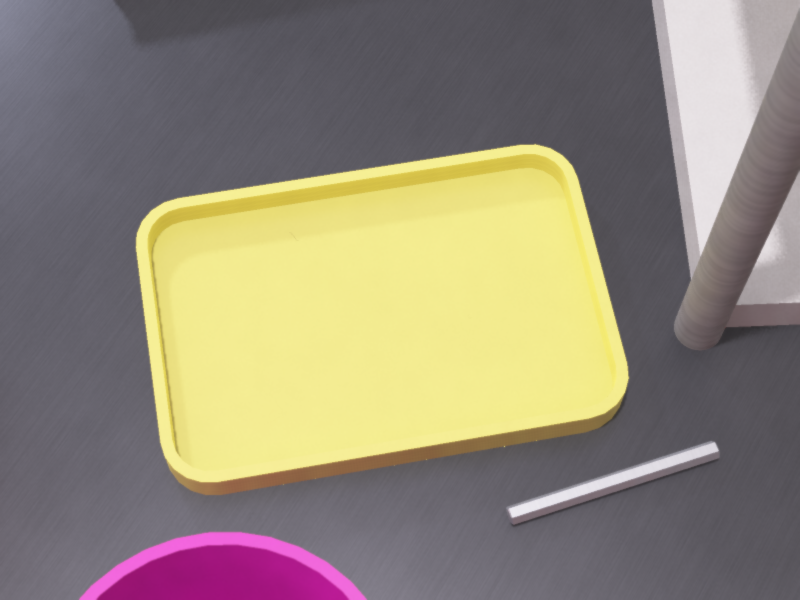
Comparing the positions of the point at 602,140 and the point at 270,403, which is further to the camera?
the point at 602,140

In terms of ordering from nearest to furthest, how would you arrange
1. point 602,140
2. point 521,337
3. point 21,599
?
point 21,599 < point 521,337 < point 602,140

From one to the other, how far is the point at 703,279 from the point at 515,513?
0.281ft

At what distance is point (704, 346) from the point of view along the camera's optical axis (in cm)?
47.4

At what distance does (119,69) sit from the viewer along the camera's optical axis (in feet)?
1.70

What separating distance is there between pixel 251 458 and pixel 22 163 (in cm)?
12.8

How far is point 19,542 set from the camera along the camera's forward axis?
449 mm

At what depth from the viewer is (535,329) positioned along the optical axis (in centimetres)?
47.6

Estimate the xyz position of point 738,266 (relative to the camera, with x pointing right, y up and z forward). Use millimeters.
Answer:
(92, 9, 425)

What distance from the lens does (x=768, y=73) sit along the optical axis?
501mm

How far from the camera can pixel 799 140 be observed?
0.37 metres

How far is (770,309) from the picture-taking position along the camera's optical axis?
18.49 inches

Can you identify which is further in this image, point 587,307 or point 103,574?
point 587,307

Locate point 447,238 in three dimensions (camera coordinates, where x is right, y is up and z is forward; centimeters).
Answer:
(1.5, 1.9, 48.9)

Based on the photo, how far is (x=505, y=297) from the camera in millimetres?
481

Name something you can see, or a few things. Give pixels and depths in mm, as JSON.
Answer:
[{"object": "tray", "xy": [376, 319], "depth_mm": 477}]

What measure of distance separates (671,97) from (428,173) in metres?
0.08

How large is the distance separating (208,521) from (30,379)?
0.07 meters
